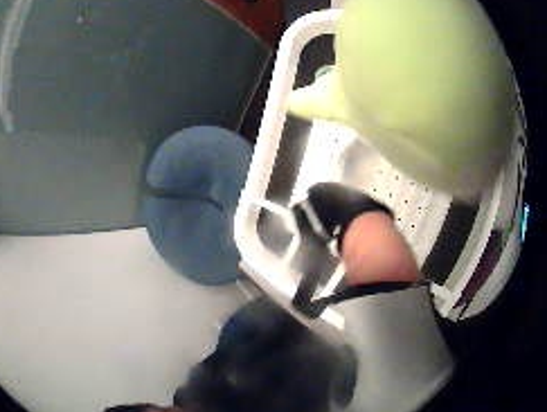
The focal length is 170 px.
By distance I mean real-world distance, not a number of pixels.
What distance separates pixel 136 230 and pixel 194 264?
1.982 ft

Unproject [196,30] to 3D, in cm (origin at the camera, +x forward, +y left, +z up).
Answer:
(52.3, 33.4, 86.9)

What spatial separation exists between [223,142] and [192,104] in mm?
341

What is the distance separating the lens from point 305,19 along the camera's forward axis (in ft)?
0.496

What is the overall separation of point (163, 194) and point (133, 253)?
0.516m

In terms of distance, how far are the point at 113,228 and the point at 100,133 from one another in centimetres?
75.0

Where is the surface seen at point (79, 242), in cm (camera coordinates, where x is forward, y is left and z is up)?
(71.8, 125.7, -33.7)

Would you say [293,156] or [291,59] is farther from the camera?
[293,156]

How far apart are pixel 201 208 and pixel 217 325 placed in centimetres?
76.8

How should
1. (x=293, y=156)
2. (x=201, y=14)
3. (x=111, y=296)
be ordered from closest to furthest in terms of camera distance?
(x=293, y=156), (x=201, y=14), (x=111, y=296)

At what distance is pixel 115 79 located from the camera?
423mm

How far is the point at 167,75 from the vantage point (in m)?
0.596

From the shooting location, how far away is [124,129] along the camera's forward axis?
615 millimetres

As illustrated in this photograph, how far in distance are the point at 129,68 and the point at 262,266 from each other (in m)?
0.934

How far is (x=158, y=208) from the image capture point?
0.943 meters

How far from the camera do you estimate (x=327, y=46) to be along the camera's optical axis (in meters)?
0.198

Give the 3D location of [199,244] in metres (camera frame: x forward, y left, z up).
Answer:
(1.014, 0.443, -0.251)

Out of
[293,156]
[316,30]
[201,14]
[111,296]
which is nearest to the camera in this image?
[316,30]

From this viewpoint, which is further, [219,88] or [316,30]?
[219,88]

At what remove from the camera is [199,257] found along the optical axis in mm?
1009

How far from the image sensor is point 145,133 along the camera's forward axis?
719mm

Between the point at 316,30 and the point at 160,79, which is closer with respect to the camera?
the point at 316,30

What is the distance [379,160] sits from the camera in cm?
22.9
